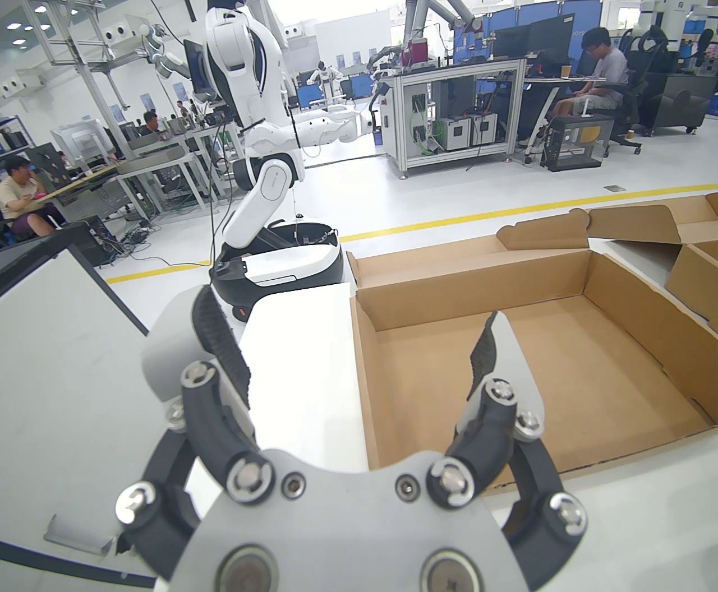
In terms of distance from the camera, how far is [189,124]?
3.38 m

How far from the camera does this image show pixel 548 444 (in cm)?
22.7

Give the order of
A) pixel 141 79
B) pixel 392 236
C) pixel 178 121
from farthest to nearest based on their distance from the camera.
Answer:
1. pixel 141 79
2. pixel 178 121
3. pixel 392 236

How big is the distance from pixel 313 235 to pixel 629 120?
361.3cm

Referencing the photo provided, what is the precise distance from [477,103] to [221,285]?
3522mm

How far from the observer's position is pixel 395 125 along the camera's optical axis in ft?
8.71

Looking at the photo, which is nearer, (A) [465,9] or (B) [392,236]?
(B) [392,236]

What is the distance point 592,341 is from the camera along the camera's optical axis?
29.9cm

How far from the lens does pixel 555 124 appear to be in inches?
92.09

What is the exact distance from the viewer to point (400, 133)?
2679mm

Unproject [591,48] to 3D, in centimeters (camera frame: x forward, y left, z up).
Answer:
(215.3, -224.1, 232.3)

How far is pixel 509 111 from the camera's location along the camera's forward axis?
8.520 feet

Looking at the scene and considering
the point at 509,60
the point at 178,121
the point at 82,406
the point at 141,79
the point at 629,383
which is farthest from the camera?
the point at 141,79

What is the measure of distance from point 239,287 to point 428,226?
144.0 centimetres

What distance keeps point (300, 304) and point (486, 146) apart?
10.700 ft

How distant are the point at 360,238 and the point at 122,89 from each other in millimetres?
4788

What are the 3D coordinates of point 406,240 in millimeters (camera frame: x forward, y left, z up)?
(1948, -415, 425)

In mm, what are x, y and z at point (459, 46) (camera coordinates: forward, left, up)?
(2860, -1248, 2882)

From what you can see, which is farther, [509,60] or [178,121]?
[178,121]

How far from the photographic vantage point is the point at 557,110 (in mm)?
2465

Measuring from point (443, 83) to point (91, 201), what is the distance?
4122 millimetres

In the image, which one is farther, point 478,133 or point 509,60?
point 478,133

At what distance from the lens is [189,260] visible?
7.666 feet
